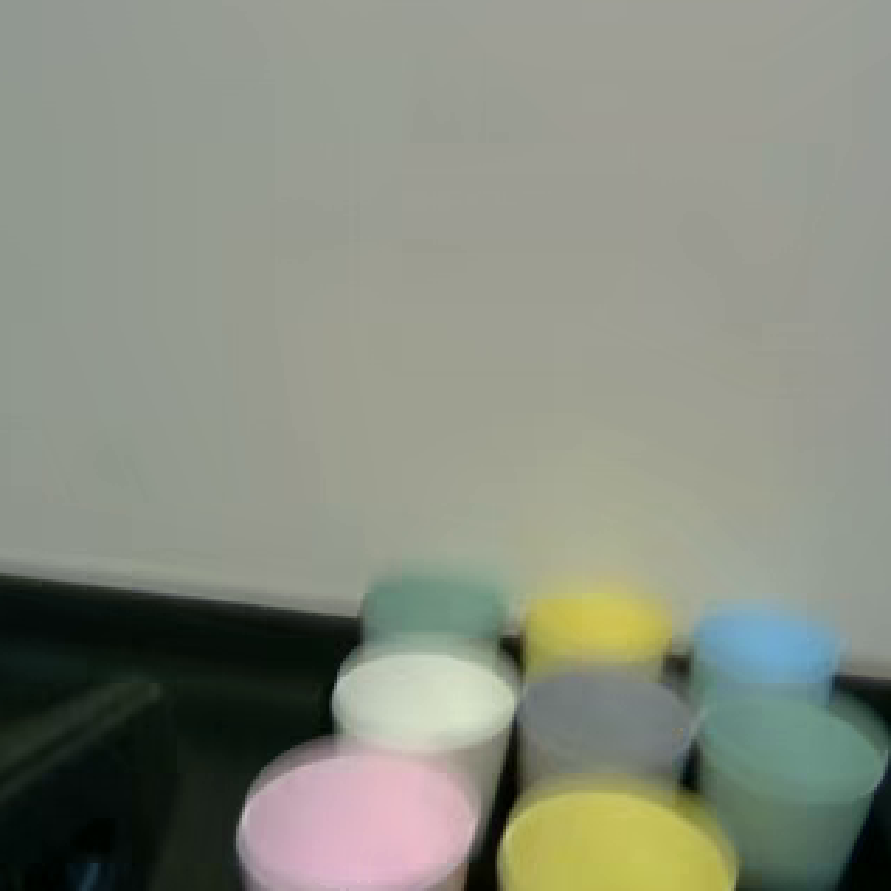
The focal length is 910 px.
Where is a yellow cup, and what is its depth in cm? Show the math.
Position in the image: (616, 850)
Endpoints: (501, 875), (735, 875)
Size in pixels = 735 - 501 = 234 px
Real size: about 9.0 cm
Depth = focal length * real size / size in pixels = 910 * 9.0 / 234 = 35.0 cm
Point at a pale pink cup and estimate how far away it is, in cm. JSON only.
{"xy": [361, 816], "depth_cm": 36.8}
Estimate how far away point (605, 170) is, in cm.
49.9
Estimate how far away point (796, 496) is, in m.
0.528
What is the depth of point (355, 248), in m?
0.521
